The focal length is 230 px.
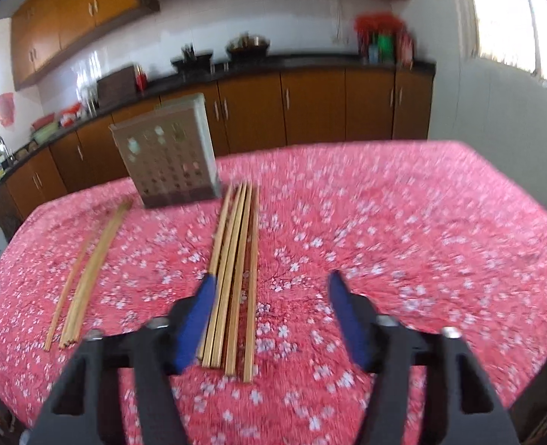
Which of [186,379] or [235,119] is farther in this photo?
[235,119]

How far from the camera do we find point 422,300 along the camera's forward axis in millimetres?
170

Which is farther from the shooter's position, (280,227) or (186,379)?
(280,227)

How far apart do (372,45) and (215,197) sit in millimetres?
1955

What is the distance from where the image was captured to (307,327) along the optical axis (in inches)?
6.81

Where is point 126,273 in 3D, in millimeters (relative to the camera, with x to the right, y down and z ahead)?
(-170, 60, 229)

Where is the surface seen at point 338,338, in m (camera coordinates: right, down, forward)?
(0.050, 0.090, 0.161)

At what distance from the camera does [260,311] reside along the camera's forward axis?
189 mm

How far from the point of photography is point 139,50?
1.319m

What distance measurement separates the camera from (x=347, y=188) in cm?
32.5

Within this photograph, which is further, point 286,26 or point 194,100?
point 286,26

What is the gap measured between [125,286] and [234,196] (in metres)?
0.192

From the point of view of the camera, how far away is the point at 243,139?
1428 mm

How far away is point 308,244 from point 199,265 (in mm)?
117

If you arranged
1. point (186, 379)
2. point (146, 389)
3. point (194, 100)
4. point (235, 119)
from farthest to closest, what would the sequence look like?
1. point (235, 119)
2. point (194, 100)
3. point (186, 379)
4. point (146, 389)

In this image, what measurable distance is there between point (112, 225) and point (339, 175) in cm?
36.7

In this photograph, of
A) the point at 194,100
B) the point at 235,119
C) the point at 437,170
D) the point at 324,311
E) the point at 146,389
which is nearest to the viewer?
the point at 146,389

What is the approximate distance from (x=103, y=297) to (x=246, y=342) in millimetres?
175

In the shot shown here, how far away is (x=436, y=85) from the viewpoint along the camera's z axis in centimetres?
118.3

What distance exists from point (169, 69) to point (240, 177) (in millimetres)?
1813

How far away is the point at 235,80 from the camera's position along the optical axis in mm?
1179

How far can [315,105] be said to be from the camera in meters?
1.327

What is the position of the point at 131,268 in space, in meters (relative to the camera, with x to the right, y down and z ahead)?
(-0.166, 0.055, 0.234)
